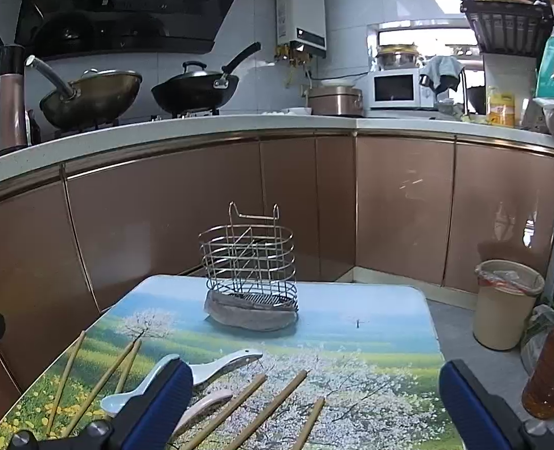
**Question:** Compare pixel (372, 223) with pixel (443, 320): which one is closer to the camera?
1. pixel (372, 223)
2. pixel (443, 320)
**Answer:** 2. pixel (443, 320)

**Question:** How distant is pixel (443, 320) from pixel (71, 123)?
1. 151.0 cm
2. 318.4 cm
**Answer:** 1. 151.0 cm

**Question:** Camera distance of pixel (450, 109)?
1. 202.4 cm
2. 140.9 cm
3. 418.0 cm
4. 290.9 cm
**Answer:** 2. 140.9 cm

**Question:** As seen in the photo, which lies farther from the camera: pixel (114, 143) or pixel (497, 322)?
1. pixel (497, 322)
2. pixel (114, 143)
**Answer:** 1. pixel (497, 322)

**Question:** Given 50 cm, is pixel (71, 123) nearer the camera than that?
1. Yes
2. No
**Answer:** 2. No

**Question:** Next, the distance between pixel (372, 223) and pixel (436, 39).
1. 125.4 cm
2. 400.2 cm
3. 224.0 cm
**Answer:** 1. 125.4 cm

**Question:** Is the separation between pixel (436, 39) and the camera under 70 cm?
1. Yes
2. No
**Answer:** 2. No

